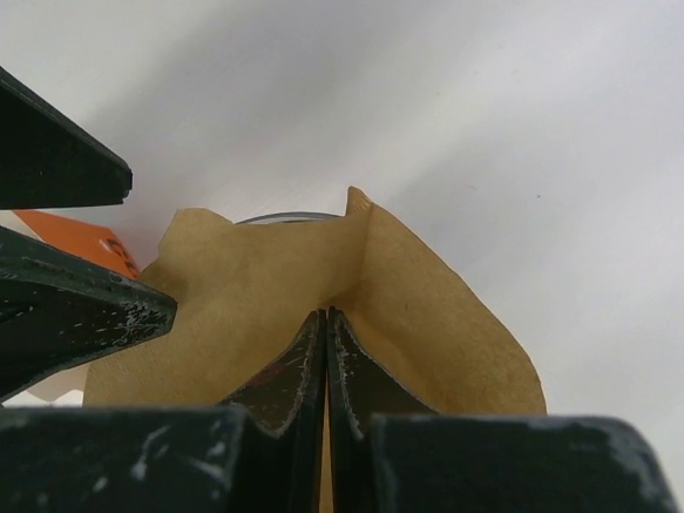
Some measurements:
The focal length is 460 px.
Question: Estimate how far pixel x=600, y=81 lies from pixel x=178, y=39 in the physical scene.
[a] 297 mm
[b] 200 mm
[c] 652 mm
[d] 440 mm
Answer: [a] 297 mm

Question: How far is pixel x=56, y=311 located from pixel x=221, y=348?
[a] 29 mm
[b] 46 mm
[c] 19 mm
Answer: [b] 46 mm

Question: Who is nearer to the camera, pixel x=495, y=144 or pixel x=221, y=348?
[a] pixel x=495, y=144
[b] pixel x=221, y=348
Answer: [b] pixel x=221, y=348

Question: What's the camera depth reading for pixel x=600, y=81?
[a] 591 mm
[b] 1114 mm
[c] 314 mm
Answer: [c] 314 mm

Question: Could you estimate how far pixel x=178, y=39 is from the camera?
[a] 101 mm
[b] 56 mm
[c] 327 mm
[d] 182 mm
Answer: [c] 327 mm

